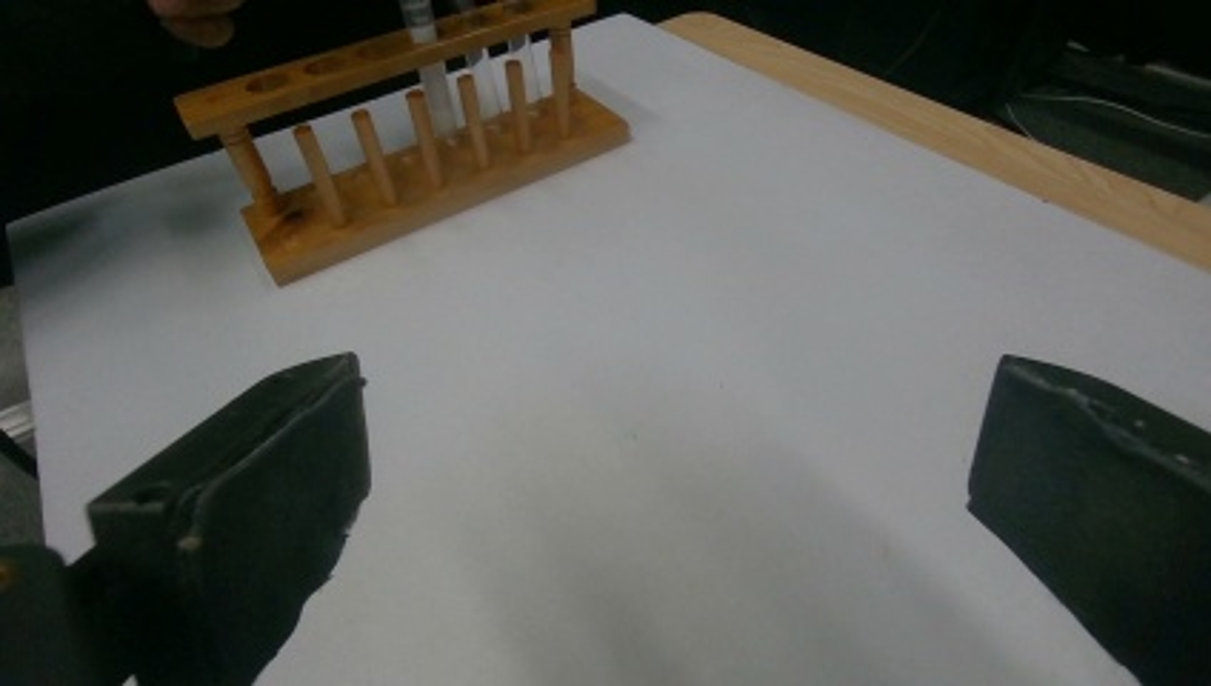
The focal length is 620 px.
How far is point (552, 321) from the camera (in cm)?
31.3
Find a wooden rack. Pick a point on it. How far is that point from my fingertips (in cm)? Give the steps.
Where the fingertips would meet: at (654, 378), depth ~ 11.2 cm
Wooden rack: at (321, 221), depth ~ 35.5 cm
Ahead = object depth - fingertip depth = 35.5 - 11.2 = 24.3 cm
Right of the fingertips ~ -17.2 cm
Down from the fingertips ~ -7.6 cm
Total distance = sqrt(ahead**2 + right**2 + down**2) = sqrt(24.3**2 + (-17.2)**2 + (-7.6)**2) = 30.7 cm
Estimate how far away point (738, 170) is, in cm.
39.6
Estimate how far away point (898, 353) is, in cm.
28.7
